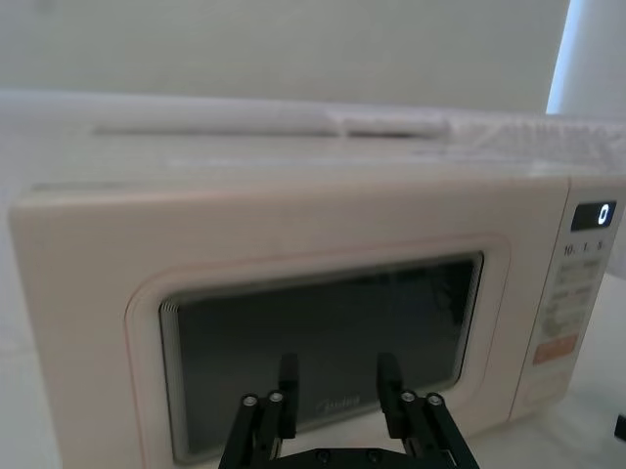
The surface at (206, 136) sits 44.3 cm from the camera.
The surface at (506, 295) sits 30.1 cm from the camera.
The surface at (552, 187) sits 28.3 cm from the camera.
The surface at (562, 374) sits 37.4 cm from the camera.
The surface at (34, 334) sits 17.1 cm from the camera.
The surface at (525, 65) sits 79.5 cm from the camera.
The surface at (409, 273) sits 26.0 cm from the camera.
